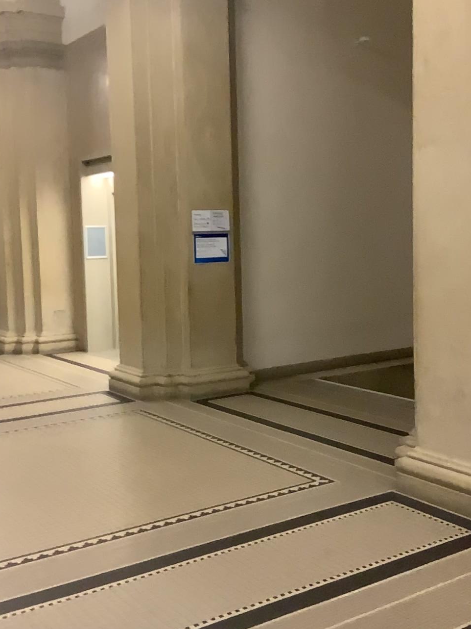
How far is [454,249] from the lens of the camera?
432 cm

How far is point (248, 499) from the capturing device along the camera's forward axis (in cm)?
456

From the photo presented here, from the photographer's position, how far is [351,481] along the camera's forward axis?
4.81 meters

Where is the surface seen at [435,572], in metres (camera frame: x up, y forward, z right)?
(-1.16, 3.54, 0.90)

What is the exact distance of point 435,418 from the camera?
455 cm

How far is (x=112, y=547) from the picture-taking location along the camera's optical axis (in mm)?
3930

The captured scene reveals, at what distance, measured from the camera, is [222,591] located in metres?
3.42

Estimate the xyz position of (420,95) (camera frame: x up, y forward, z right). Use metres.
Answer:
(1.25, 4.42, 1.06)

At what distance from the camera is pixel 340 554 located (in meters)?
3.78

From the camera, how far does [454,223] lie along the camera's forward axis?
169 inches

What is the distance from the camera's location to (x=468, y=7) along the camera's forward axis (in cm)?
410
